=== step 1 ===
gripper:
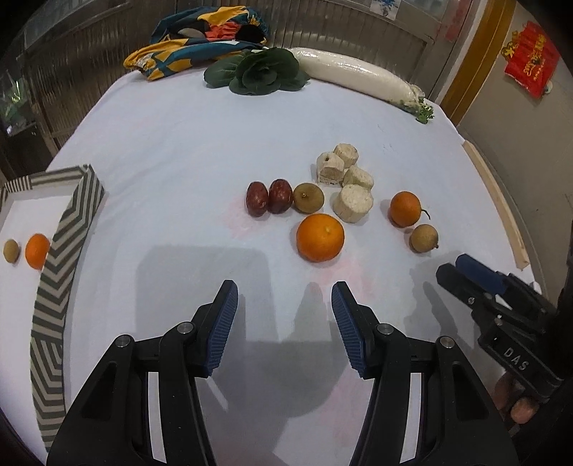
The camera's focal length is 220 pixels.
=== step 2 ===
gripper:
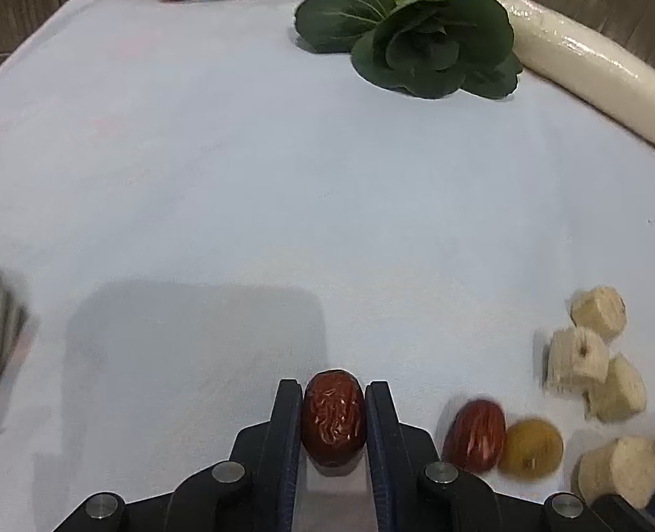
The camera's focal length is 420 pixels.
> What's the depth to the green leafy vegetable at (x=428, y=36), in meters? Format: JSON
{"answer_m": 0.258}
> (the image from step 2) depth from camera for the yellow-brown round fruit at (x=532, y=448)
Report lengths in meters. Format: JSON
{"answer_m": 0.116}
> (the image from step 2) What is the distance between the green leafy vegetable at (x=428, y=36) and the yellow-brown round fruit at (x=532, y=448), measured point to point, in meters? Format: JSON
{"answer_m": 0.265}
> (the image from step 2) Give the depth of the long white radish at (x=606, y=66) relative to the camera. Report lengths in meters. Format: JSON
{"answer_m": 0.276}
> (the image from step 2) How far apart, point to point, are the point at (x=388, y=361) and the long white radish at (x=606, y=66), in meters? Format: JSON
{"answer_m": 0.336}
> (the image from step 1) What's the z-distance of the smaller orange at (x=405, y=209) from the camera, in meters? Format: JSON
{"answer_m": 0.173}
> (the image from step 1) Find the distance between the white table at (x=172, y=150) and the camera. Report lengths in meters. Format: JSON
{"answer_m": 0.198}
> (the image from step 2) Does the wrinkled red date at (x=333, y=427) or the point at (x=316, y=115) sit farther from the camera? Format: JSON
{"answer": "point at (x=316, y=115)"}
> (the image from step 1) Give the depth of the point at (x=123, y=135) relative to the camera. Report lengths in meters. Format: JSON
{"answer_m": 0.205}
